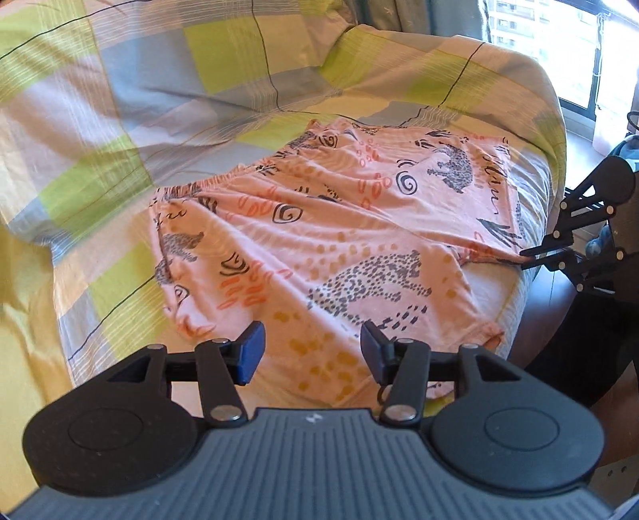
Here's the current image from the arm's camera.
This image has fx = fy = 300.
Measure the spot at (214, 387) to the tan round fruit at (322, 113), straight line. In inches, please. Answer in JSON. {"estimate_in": null}
